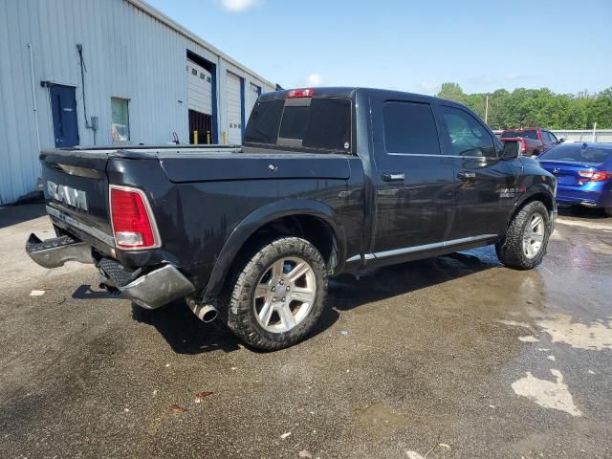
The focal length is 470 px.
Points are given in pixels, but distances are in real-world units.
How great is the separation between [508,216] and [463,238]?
2.65 ft

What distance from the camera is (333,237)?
3752mm

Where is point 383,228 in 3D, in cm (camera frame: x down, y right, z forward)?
(-1, 66, 402)

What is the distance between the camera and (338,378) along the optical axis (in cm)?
315

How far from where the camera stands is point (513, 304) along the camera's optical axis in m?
4.62

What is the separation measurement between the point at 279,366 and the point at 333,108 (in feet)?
7.08

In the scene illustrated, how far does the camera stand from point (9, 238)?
6781 millimetres

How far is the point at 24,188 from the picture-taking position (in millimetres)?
9852

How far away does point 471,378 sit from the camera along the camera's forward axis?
10.5 feet

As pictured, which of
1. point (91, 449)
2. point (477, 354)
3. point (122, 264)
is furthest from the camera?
point (477, 354)

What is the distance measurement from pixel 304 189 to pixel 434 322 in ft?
5.69

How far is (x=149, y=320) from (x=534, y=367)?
3.02m

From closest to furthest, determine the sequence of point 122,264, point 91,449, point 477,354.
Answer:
point 91,449, point 122,264, point 477,354

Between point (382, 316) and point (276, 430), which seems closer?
point (276, 430)

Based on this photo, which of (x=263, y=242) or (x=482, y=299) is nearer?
(x=263, y=242)

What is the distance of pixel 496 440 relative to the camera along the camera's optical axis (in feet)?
8.36

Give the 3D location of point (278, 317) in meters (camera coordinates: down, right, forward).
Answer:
(0.67, -0.21, 3.56)

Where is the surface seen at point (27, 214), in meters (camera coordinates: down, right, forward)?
(-0.27, -5.05, 8.59)

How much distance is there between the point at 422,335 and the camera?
387cm

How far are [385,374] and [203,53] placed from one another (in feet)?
56.1

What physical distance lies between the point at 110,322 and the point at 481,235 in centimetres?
375

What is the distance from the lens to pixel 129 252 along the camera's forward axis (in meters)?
2.78

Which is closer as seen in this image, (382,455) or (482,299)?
(382,455)
